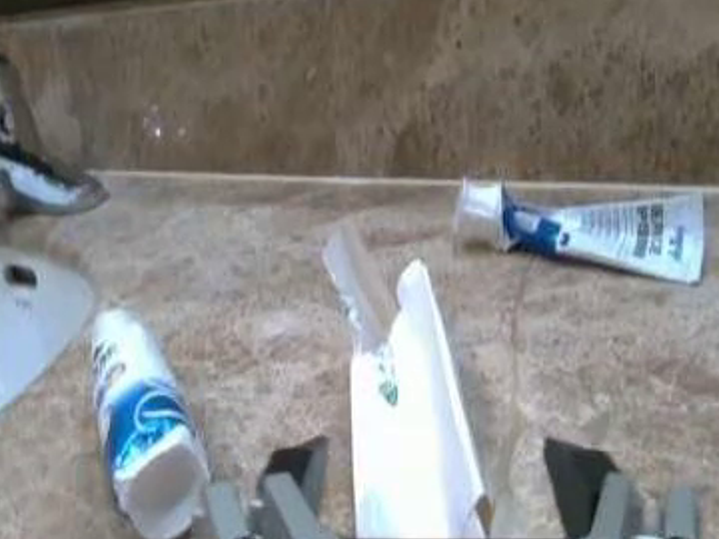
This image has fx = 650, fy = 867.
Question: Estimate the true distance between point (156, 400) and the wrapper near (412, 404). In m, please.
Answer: Approx. 0.110 m.

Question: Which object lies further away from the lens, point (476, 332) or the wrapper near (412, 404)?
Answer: Point (476, 332).

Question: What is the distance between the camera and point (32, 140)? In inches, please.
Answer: Approx. 25.1 in.

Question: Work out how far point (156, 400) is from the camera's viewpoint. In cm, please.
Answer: Approx. 28.5 cm.

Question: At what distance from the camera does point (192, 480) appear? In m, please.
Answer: Approx. 0.272 m.

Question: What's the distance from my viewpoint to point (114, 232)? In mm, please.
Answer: Approx. 561 mm.

